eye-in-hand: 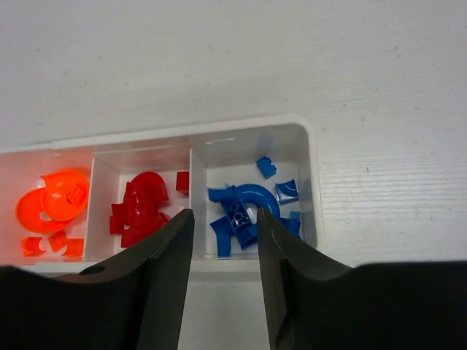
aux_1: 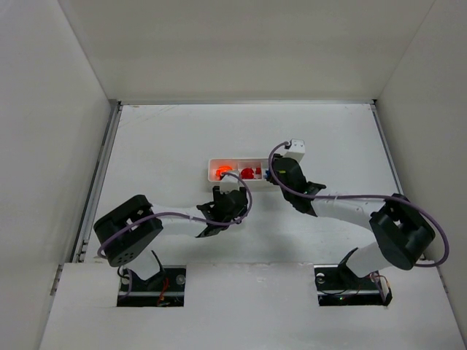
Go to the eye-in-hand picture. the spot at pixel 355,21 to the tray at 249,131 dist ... 16 centimetres.
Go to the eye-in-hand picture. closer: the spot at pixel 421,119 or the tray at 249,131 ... The tray at 249,131.
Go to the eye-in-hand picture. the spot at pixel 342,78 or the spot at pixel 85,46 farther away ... The spot at pixel 85,46.
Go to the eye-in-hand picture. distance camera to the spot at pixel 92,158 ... 24 centimetres.
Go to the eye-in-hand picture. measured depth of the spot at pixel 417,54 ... 24 centimetres.
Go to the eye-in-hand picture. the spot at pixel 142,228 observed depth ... 22 centimetres.
